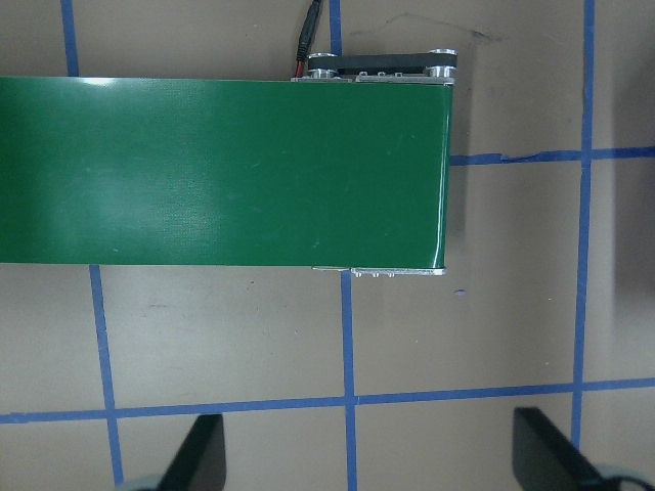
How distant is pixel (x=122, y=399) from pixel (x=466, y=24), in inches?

19.7 inches.

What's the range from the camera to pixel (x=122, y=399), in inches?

19.0 inches.

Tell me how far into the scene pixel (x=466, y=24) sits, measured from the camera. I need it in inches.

17.3 inches.

